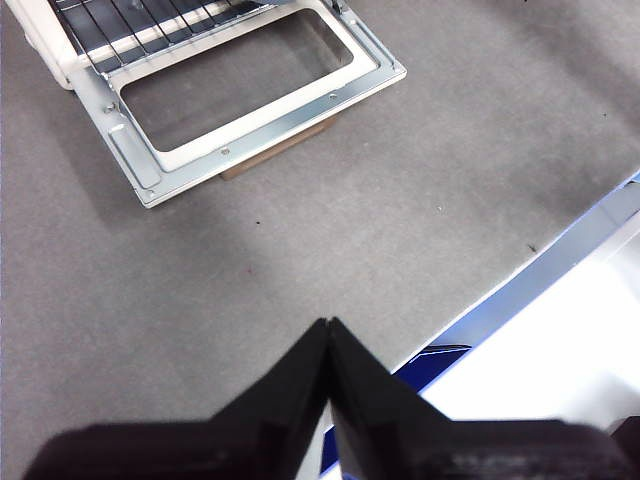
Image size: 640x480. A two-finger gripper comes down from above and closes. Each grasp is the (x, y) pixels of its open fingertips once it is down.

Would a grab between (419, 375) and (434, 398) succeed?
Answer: Yes

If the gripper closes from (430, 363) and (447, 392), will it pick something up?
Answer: Yes

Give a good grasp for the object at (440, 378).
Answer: [[432, 363], [449, 389]]

